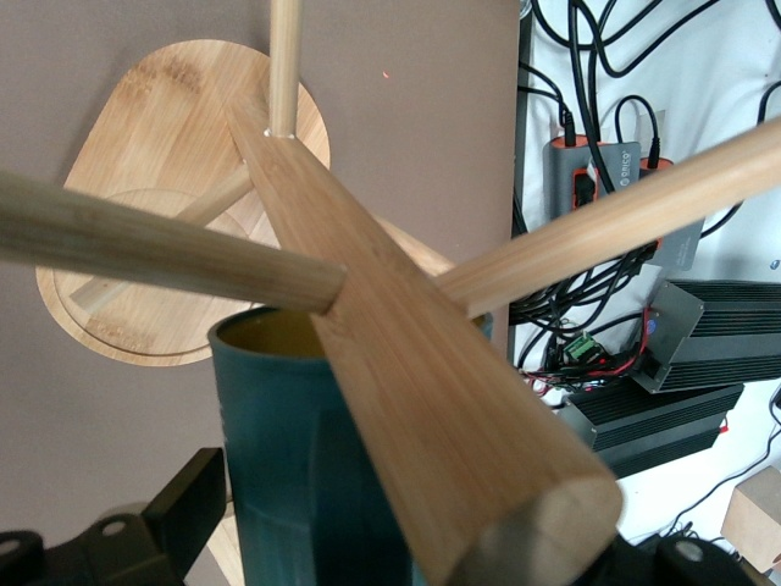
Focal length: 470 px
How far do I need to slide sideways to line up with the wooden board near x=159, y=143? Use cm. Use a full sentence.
The left/right gap between the gripper fingers and the wooden board near x=159, y=143 measures 12.3 cm left.

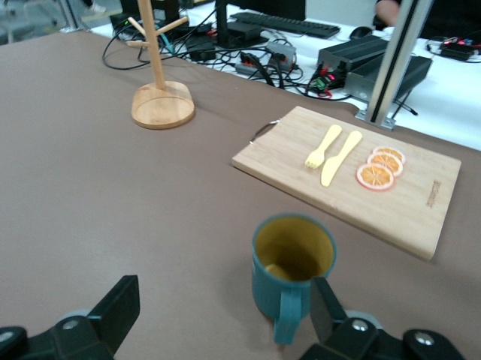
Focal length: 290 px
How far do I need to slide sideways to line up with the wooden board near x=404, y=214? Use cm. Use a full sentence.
The left/right gap between the gripper fingers and the wooden board near x=404, y=214 measures 24.4 cm right.

